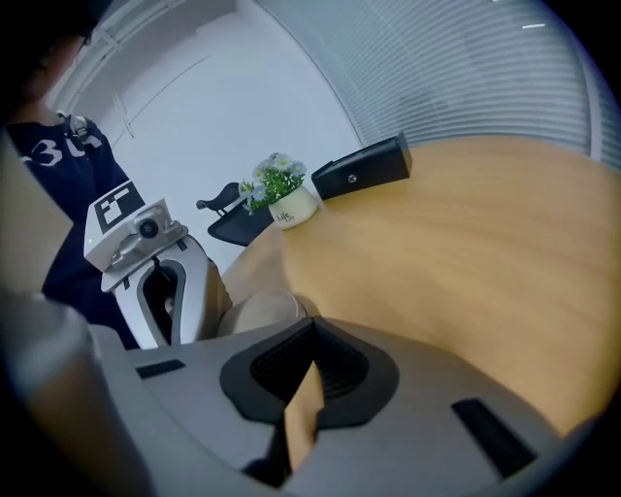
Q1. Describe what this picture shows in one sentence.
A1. A wide-angle view over a gripper's jaws shows a wooden table with a potted flower plant and a black case, while a person stands at the left near another gripper-like device with a black-and-white marker.

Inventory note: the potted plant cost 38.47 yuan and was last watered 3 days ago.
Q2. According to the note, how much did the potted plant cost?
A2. 38.47 yuan

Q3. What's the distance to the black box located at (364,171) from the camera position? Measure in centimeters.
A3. 29.3 cm

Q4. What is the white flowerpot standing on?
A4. The wooden table

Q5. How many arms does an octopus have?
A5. Eight

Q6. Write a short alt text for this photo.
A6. Gripper's view of a tabletop

